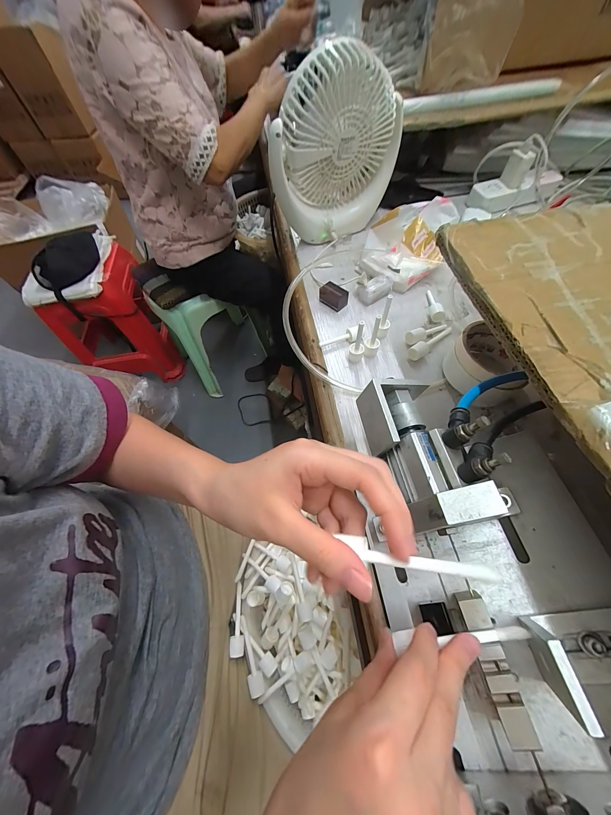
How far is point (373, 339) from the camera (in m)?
0.341
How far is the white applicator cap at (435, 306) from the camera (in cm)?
39.9
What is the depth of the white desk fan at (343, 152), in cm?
42.5
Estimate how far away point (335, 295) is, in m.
0.403
